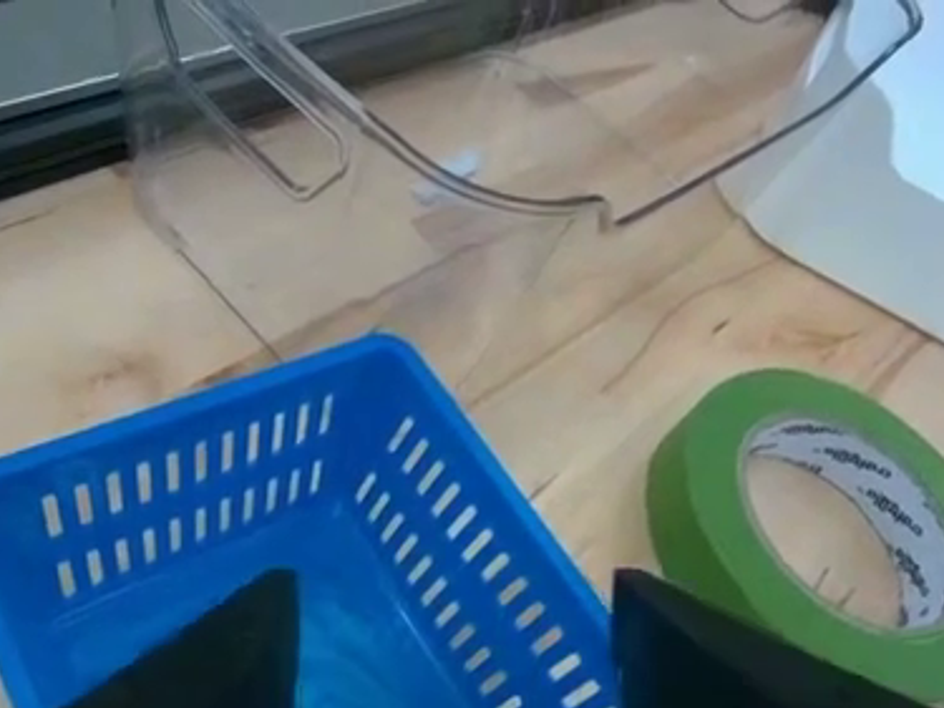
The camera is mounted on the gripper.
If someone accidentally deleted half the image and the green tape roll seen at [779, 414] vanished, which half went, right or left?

Right

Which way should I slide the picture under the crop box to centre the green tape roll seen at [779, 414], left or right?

Left

